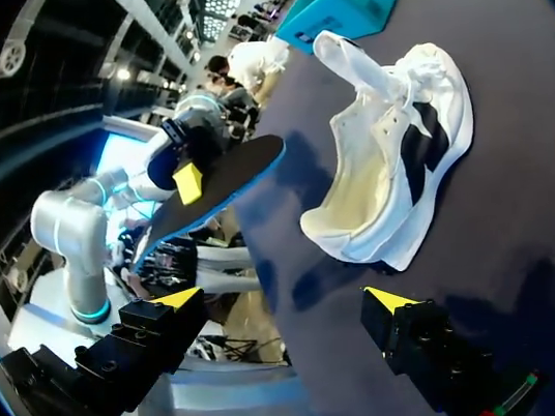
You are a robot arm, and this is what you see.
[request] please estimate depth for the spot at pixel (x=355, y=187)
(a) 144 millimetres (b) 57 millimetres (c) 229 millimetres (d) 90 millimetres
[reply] c
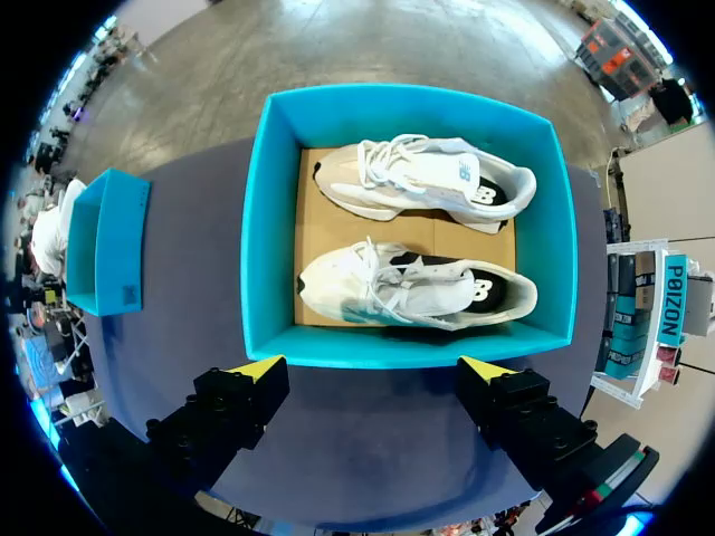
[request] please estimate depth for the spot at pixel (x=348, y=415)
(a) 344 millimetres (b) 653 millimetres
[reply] a
